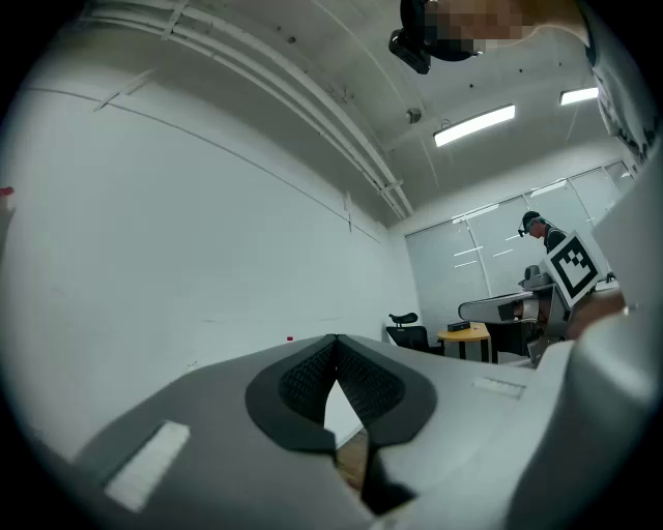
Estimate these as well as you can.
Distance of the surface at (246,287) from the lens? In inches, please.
approximately 29.7in
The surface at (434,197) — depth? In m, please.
approximately 2.428m
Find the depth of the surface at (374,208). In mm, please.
approximately 2664mm
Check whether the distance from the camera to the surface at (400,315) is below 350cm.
yes
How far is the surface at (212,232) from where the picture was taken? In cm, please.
approximately 67.9cm
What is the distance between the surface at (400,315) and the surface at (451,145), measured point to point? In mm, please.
approximately 3154mm
